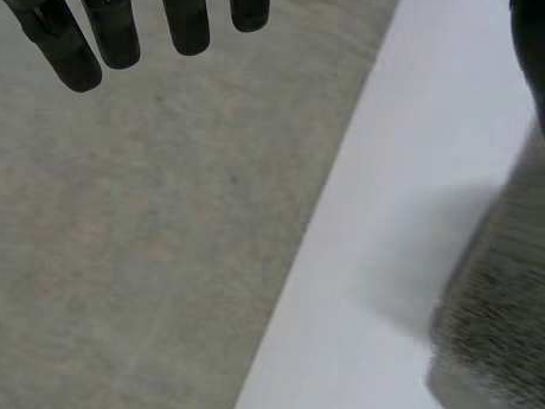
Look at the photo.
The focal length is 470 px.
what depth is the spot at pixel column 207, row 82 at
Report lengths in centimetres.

51.8 centimetres.

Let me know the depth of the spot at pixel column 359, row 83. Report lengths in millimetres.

555 millimetres.

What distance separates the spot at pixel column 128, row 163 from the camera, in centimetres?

50.3 centimetres.

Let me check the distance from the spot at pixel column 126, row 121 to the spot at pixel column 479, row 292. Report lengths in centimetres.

40.1 centimetres.

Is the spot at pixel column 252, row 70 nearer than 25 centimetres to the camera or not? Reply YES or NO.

NO.

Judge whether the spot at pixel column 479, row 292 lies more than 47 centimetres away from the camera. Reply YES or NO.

NO.

